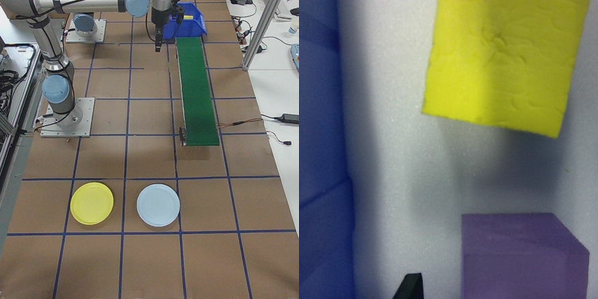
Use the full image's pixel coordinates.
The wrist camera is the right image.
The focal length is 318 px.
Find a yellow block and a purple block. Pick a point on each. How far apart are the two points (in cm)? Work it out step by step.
Yellow block: at (503, 63), depth ≈ 12.9 cm
Purple block: at (525, 268), depth ≈ 14.6 cm
Offset across the image ≈ 8.9 cm
Depth offset = 14.6 − 12.9 = 1.7 cm
Total distance = √(offset across the image² + depth offset²) = √(8.9² + 1.7²) = 9.1 cm
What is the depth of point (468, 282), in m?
0.144
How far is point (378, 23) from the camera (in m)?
0.175
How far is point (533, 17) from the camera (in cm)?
12.7
